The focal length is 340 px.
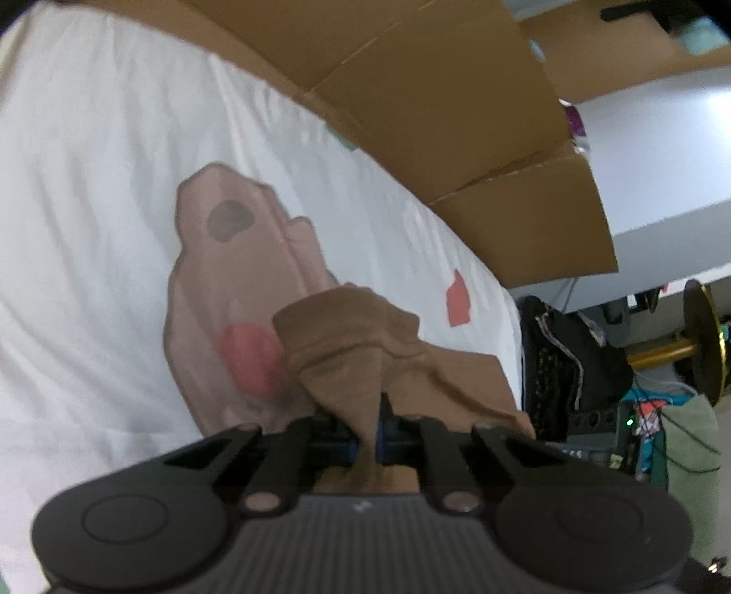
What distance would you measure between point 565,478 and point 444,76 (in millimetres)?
321

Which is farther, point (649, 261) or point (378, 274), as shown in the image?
point (649, 261)

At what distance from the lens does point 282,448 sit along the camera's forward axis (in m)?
0.080

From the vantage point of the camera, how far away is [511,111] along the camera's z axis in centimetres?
26.3

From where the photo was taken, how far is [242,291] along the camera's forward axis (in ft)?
0.519

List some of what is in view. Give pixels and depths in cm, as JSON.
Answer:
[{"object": "brown garment", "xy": [365, 347], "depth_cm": 12.4}]

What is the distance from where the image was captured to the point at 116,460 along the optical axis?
0.314ft

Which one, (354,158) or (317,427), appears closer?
(317,427)

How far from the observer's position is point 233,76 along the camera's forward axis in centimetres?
18.2

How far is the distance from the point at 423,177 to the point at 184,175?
0.886 ft

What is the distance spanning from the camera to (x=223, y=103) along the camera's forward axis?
172 millimetres

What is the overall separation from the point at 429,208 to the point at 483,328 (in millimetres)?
149

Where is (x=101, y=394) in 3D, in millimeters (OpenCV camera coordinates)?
(-104, 29, 99)

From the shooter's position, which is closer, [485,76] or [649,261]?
[485,76]

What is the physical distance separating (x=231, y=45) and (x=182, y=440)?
31.1 centimetres

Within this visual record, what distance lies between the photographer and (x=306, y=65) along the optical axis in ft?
0.809

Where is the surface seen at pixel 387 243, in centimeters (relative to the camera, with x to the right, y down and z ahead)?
(1.7, -6.2, 27.4)

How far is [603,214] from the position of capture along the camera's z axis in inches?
12.81
